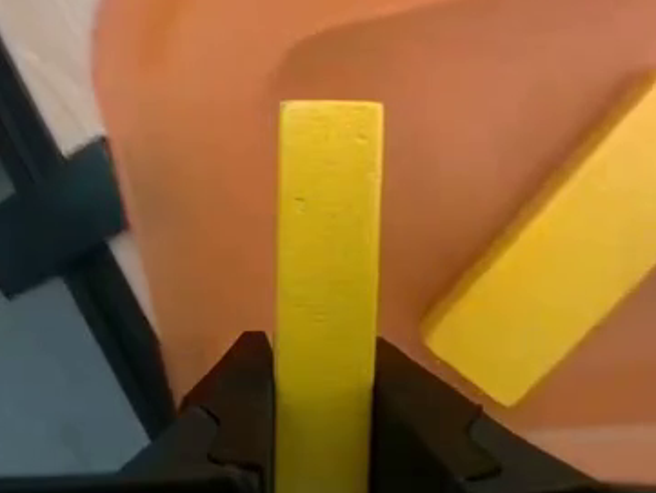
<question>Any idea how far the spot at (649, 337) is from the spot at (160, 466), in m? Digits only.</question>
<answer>0.131</answer>
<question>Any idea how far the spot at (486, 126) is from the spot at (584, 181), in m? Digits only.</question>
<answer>0.027</answer>
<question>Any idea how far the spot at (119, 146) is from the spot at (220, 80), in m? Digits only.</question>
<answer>0.036</answer>
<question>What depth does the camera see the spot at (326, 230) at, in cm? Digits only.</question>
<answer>7.6</answer>
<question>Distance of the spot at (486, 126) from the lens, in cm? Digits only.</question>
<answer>14.6</answer>
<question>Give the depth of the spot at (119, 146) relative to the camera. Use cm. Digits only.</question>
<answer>16.3</answer>
